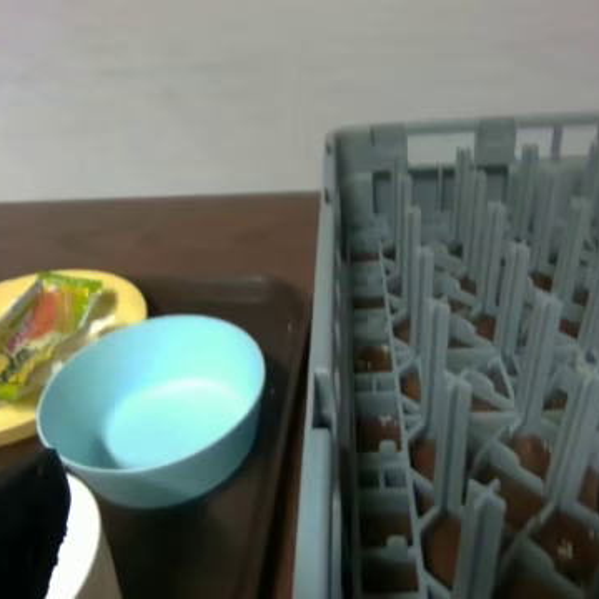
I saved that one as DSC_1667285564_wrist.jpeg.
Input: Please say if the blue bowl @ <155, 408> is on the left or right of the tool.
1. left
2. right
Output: 1. left
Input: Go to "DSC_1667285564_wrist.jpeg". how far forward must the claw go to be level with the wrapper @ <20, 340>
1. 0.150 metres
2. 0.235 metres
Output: 2. 0.235 metres
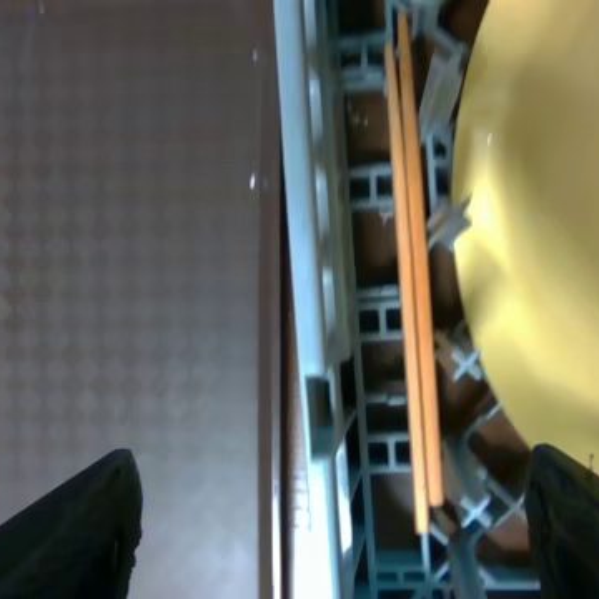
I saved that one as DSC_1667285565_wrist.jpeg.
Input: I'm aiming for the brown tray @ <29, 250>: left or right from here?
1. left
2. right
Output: 1. left
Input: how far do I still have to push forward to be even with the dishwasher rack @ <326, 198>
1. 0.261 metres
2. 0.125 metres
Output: 2. 0.125 metres
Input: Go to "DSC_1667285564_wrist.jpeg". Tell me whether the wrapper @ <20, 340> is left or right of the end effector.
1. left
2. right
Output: 1. left
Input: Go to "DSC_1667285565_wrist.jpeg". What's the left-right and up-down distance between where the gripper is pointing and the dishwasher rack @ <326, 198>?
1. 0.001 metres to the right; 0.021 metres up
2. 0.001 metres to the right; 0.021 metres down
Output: 1. 0.001 metres to the right; 0.021 metres up
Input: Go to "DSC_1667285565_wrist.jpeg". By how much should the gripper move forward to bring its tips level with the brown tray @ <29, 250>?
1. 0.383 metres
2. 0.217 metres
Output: 2. 0.217 metres
